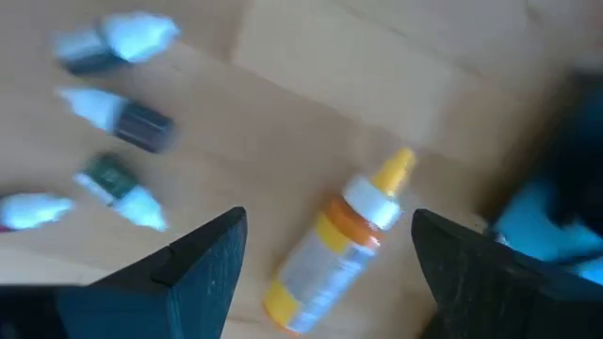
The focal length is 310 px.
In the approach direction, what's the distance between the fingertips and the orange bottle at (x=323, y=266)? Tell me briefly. Roughly 1.3 in.
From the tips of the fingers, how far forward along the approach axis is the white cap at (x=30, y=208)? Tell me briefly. Something like 1.6 in.
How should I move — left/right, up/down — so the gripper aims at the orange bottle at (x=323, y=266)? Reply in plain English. 0.0 in left and 1.8 in down in the gripper's own frame.
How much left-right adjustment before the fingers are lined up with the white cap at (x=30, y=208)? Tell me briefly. Something like 5.8 in left.
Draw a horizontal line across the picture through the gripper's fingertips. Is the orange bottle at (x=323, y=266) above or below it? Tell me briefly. The orange bottle at (x=323, y=266) appears below the gripper's fingertips in the picture.
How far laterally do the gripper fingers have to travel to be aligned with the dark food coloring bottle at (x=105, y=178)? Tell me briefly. About 4.2 in left.
